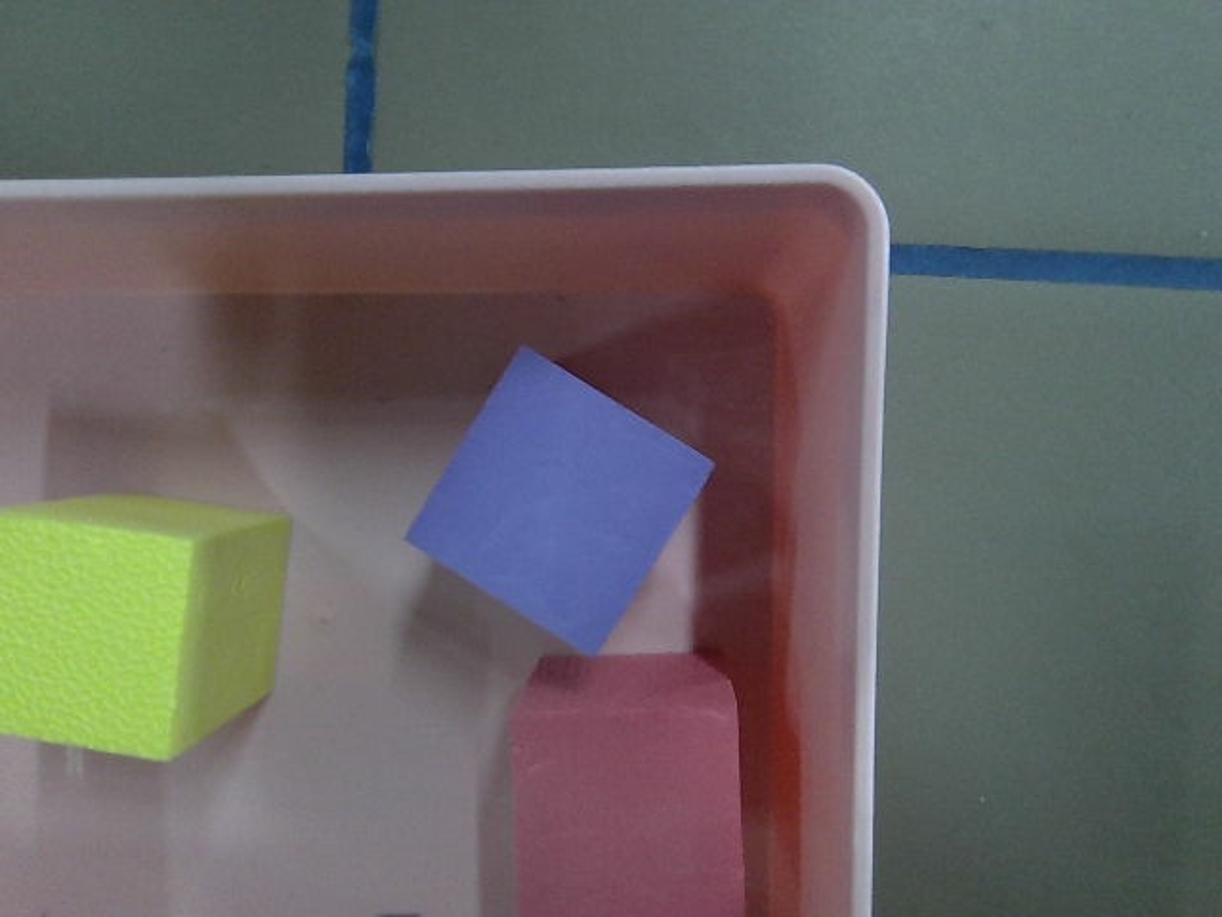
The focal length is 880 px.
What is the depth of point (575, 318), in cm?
29.2
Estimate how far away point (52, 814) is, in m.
0.310
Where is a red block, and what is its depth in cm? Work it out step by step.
Pixel: (625, 740)
Edges: (515, 791), (737, 784)
Span in pixels = √((737 - 515)² + (791 - 784)²) = 222 px
Actual span ≈ 5.9 cm
Distance = focal length · actual span / span in pixels = 880 · 5.9 / 222 = 23.4 cm
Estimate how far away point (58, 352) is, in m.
0.304
